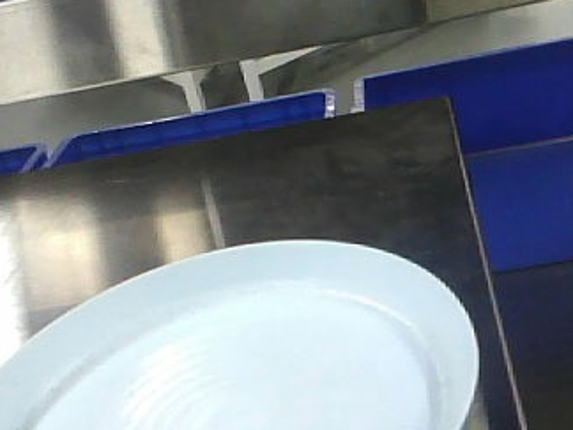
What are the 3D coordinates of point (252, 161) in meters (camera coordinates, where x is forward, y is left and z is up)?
(0.520, 0.020, 0.031)

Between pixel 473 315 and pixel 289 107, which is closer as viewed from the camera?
pixel 473 315

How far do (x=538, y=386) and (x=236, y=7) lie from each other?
0.562 metres

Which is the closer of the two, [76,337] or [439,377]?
[439,377]

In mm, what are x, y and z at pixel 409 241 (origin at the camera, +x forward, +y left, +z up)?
(397, -56, -12)

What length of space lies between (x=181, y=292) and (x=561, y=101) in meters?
1.011

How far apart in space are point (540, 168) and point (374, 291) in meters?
0.708

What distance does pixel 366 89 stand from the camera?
127.2 centimetres

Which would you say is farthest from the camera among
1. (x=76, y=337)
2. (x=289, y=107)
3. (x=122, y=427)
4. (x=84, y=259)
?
(x=289, y=107)

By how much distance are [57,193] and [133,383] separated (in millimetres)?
229

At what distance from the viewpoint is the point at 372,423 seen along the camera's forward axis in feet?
0.959

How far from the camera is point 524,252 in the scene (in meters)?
1.071

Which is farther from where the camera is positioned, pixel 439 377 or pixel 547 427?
pixel 547 427

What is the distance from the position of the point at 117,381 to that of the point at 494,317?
0.488 ft

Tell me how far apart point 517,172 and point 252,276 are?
69.4 cm

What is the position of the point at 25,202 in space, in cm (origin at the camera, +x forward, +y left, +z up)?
(55.1, 15.7, 0.7)

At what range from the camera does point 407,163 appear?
46.7cm

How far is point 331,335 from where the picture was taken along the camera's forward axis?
13.38 inches

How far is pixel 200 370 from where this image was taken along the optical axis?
0.345 metres

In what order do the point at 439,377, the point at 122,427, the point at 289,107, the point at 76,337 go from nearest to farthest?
1. the point at 439,377
2. the point at 122,427
3. the point at 76,337
4. the point at 289,107

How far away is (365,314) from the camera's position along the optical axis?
0.345 meters

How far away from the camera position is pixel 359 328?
339 mm

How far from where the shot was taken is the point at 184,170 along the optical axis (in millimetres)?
533
